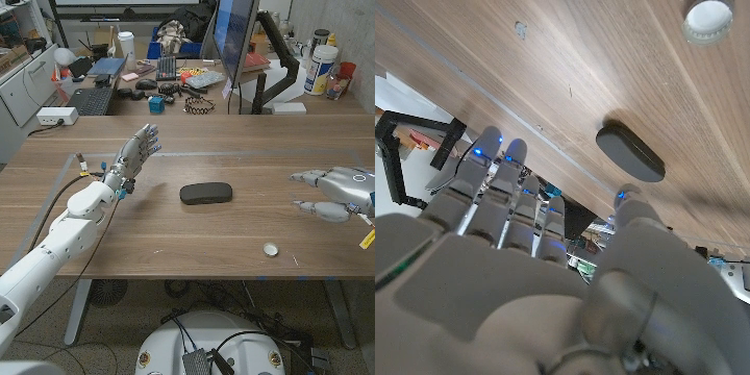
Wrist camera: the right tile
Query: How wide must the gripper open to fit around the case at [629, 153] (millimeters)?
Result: 61
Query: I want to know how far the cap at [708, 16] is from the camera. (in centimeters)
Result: 20.2
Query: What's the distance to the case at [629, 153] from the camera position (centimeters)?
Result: 40.6
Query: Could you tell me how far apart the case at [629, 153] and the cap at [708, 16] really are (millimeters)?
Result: 219
